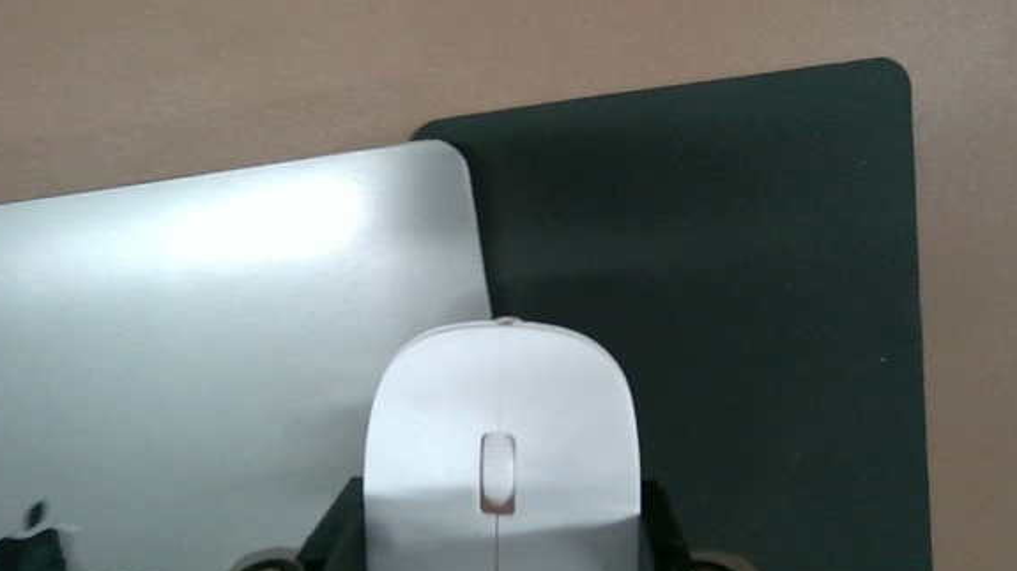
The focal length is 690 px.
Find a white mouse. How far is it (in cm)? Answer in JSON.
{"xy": [503, 446], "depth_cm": 13.5}
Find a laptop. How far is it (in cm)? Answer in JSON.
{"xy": [190, 338], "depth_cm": 20.1}
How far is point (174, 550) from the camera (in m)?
0.211
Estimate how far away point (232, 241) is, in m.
0.198
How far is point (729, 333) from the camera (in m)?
0.228
